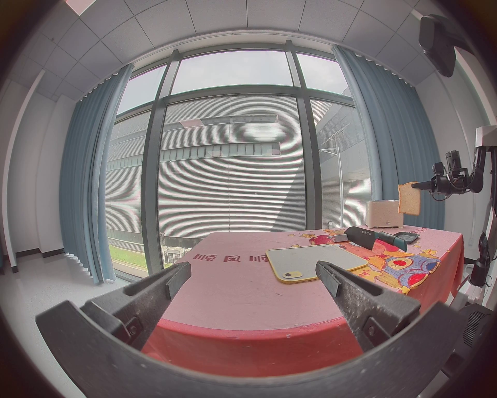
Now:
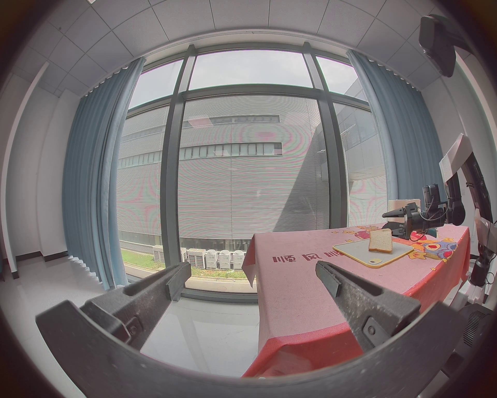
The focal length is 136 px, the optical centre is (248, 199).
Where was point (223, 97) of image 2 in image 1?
[201, 101]
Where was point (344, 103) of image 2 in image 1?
[329, 101]
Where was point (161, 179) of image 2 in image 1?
[142, 180]
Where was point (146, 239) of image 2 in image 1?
[131, 235]
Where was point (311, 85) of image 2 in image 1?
[291, 84]
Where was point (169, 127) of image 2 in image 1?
[149, 131]
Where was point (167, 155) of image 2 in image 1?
[147, 158]
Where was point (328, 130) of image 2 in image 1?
[304, 128]
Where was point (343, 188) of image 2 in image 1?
[318, 188]
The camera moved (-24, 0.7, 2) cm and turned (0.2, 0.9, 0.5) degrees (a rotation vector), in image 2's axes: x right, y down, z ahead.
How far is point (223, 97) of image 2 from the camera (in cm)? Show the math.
In image 1: (201, 101)
Lens distortion: too large to triangulate
Depth by eye ≈ 106.5 cm
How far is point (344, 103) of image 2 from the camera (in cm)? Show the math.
In image 1: (329, 101)
Lens distortion: too large to triangulate
Depth by eye ≈ 105.3 cm
